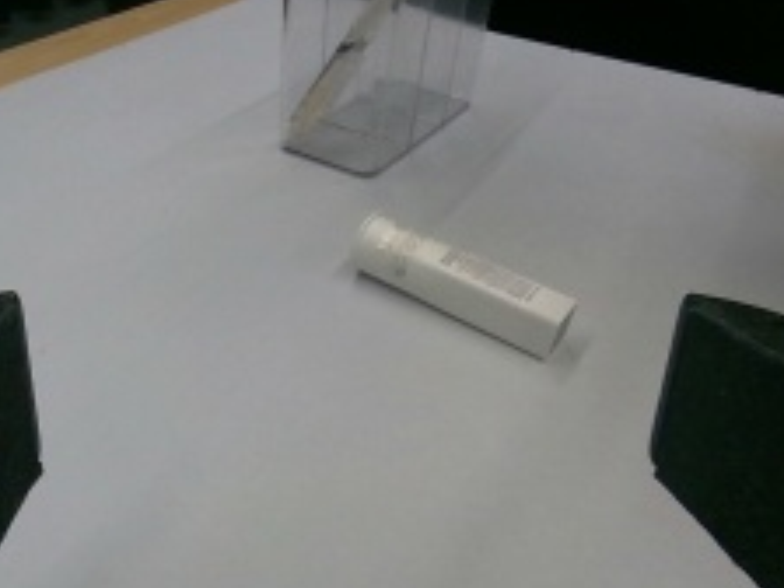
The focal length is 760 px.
Set the gripper width for the tube: how wide is it? (Unit: mm)
Answer:
23 millimeters
Is it the box or the tube that's closer to the camera?
Answer:
the tube
Length of the tube? (Unit: mm)
Answer:
90 millimeters
How far apart are the box near (390, 54) and the tube near (463, 278) in real space, point to point? (Unit: mm)
Answer:
136 millimeters
